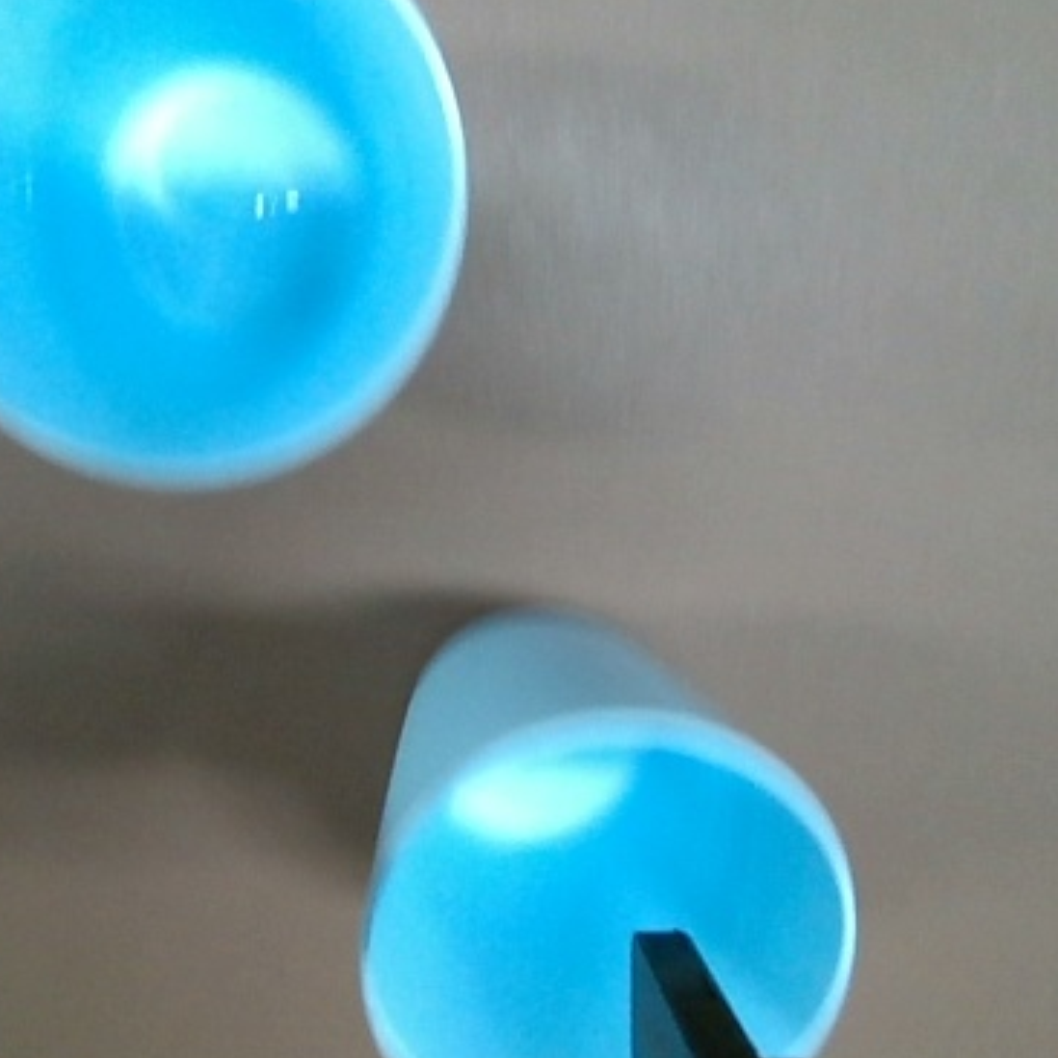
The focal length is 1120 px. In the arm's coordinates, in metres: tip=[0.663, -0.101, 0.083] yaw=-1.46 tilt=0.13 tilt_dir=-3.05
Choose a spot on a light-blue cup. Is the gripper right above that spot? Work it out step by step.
Light-blue cup: pixel (171, 177)
Going straight down, the gripper lands at: (329, 699)
Gap right in the image ≈ -0.031 m
Gap up in the image ≈ 0.114 m
Image right, in the arm's axes = (cos(yaw), sin(yaw)) = (cos(-1.46), sin(-1.46)) = (0.111, -0.994)
Image up, in the arm's axes = (-sin(yaw), cos(yaw)) = (0.994, 0.111)
Move = gap right × image right + gap up × image up = -0.031 × (0.111, -0.994) + 0.114 × (0.994, 0.111) = (0.110, 0.043) m
Target = tip + move = (0.663, -0.101) + (0.110, 0.043) = (0.773, -0.058) m
Distance to move = √(0.110² + 0.043²) = 0.118 m
Lined up (within 0.02 m)? 0.118 ≥ 0.02, so no
